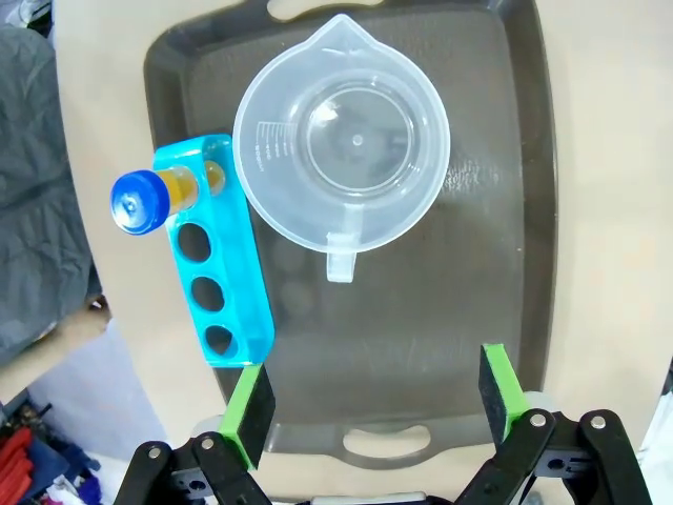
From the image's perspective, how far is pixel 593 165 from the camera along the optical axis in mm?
249

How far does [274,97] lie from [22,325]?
0.40 metres

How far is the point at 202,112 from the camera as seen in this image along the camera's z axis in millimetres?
270

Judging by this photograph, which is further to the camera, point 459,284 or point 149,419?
point 149,419

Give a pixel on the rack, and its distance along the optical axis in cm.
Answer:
[211, 258], 24.7 cm

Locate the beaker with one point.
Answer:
[342,158]

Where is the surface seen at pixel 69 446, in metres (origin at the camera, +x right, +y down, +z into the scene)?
(-1.876, 1.317, 1.966)

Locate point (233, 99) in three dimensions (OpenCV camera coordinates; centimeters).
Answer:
(-7.8, -12.0, 26.5)

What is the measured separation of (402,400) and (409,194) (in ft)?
0.72

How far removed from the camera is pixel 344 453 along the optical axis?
339mm

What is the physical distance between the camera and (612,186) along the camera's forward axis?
0.25m

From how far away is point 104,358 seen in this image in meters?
1.61

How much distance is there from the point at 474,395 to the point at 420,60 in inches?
11.33

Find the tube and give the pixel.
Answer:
(142, 201)

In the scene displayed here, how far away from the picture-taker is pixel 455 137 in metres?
0.25

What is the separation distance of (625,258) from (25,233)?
1.945ft

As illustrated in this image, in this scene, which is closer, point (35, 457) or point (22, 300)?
point (22, 300)

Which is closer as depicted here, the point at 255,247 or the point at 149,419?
the point at 255,247

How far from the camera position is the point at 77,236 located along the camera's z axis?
387 millimetres

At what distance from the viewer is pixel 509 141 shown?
0.819 feet
